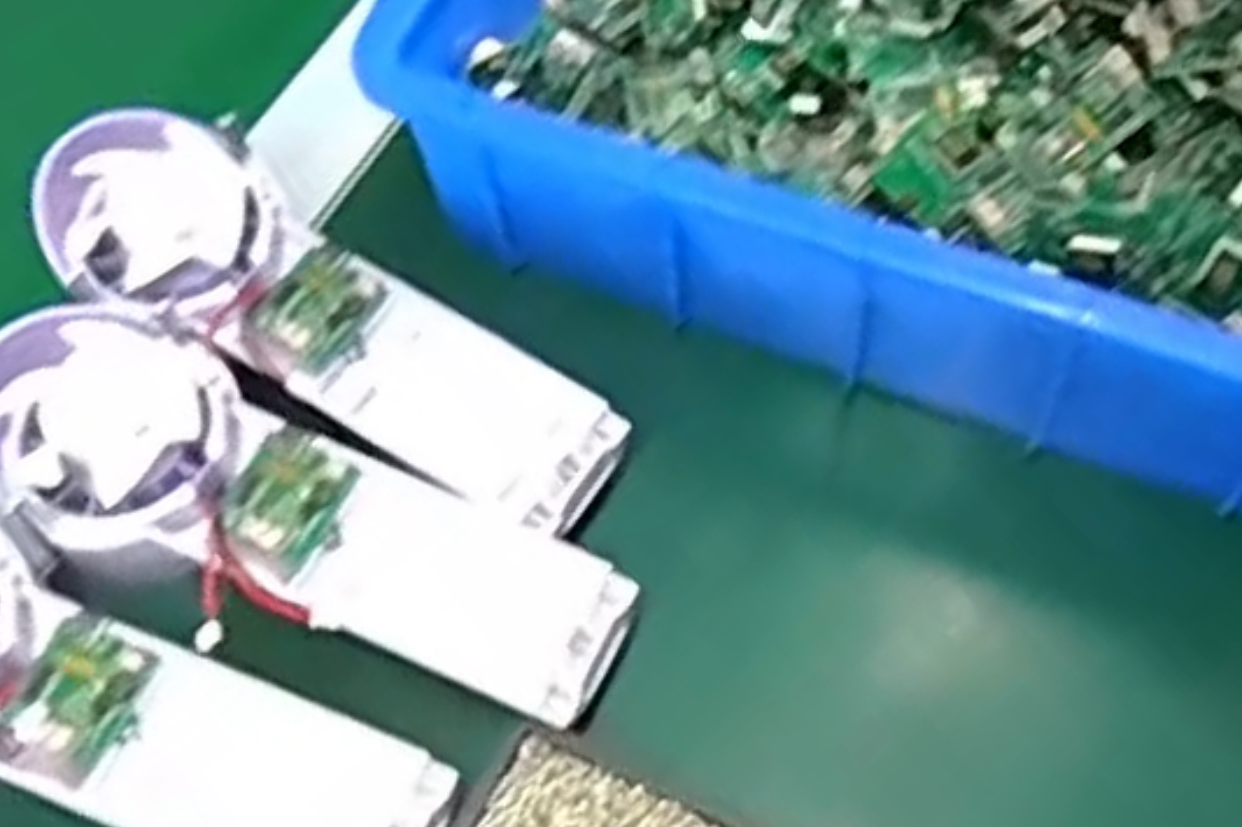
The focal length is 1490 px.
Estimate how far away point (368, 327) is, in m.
0.410
